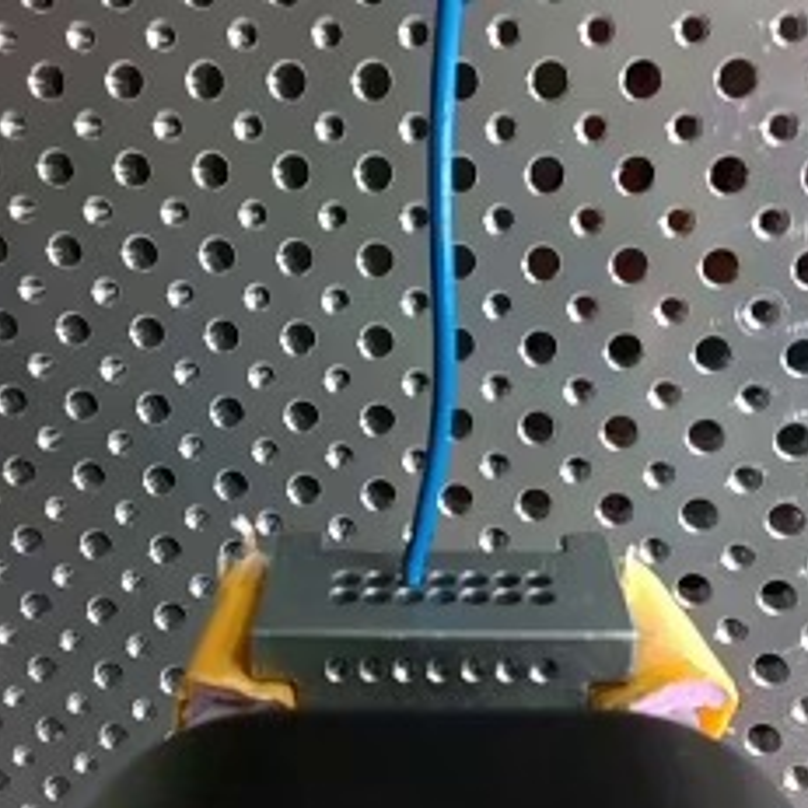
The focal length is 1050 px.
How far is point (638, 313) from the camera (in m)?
0.25
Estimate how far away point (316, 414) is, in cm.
27.1
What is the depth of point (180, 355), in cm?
26.9
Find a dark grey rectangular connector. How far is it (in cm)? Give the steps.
Location: (512, 631)
Edge pixels: (257, 622), (631, 622)
Span in the image = 631 - 257 = 374 px
Physical span ≈ 4.0 cm
Distance from the camera = focal length * physical span / span in the image = 1050 * 4.0 / 374 = 11.2 cm
